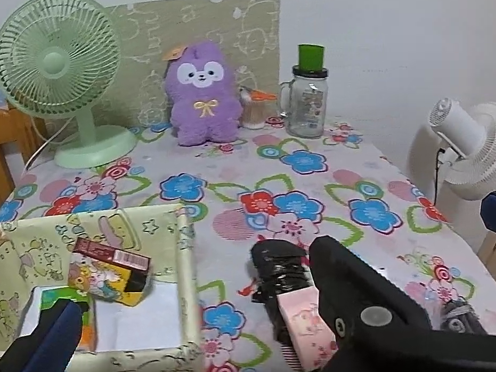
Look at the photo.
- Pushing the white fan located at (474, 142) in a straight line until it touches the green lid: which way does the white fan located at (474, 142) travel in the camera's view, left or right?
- Left
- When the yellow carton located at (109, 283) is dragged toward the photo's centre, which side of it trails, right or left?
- Left
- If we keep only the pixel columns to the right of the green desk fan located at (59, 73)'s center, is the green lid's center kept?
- Yes
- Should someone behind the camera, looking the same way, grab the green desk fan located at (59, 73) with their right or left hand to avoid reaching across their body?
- Left
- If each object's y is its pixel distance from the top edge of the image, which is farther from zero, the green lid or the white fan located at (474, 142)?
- The white fan
